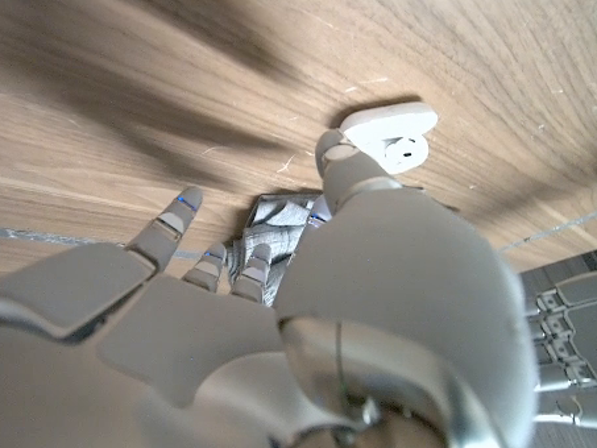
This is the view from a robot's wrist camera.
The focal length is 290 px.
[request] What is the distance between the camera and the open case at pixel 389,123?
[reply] Close to 197 millimetres.
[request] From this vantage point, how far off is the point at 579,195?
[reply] 393 millimetres from the camera.
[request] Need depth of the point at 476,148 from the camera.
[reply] 265 millimetres.
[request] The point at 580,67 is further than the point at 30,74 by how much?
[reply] It's 80 millimetres deeper.
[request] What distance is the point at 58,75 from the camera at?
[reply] Roughly 136 millimetres from the viewpoint.
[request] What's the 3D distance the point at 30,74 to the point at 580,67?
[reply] Estimated: 320 millimetres.
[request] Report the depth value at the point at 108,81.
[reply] Around 144 millimetres.
